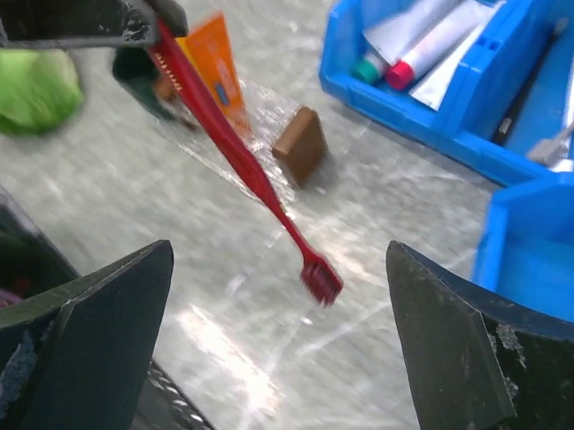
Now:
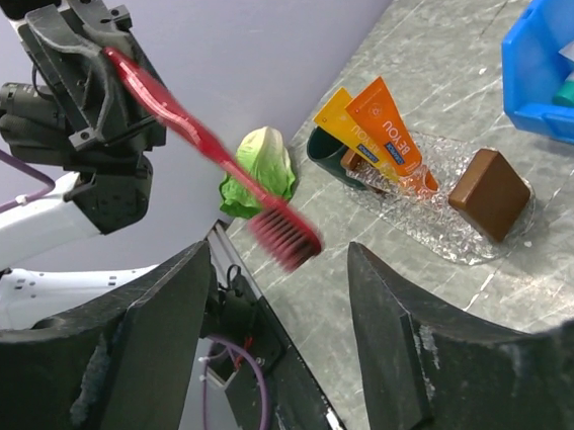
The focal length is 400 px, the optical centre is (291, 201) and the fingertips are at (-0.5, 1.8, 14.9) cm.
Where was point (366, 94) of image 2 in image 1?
[207, 29]
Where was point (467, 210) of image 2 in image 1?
[286, 161]
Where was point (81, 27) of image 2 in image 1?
out of view
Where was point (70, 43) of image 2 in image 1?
out of view
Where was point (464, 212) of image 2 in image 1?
[283, 162]
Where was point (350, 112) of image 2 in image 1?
[189, 45]
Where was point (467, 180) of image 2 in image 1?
[290, 133]
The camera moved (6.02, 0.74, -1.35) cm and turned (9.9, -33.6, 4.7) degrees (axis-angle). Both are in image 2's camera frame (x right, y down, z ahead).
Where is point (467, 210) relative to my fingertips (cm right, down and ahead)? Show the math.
Same point in image 1: (286, 161)
Lens distortion: small
Without the rotation = (286, 161) rotated by (-9.9, 33.6, -4.7) degrees = (549, 221)
Parallax in x = 549 - 467 = 82 px
Pixels from centre = 549 - 291 = 258 px
Depth = (focal length * move right - pixels from centre * move ahead) / parallax = (400 * 6.02 - 258 * (-1.35)) / 82 = (2408 - (-348.3)) / 82 = 2756.3 / 82 = 33.6 cm
Right of the camera = (x - centre x) * depth / focal length = (467 - 291) * 33.6 / 400 = 14.8 cm
Down from the camera = (y - centre y) * depth / focal length = (210 - 201) * 33.6 / 400 = 0.8 cm
Offset = (right, down, depth) - fingertips = (14.8, 0.8, 33.6) - (-0.5, 1.8, 14.9) = (15.3, -1.0, 18.7) cm
If I closed now, would that point be between the fingertips? no
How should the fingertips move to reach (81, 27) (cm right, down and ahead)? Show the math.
Same point in image 1: out of view, so can't triangulate
Estimated depth ~ 26.5 cm
Right of the camera ~ -14.1 cm
Down from the camera ~ -11.7 cm
Offset = (right, down, depth) - fingertips = (-14.1, -11.7, 26.5) - (-0.5, 1.8, 14.9) = (-13.6, -13.5, 11.6) cm
If I closed now, would that point be between the fingertips? no
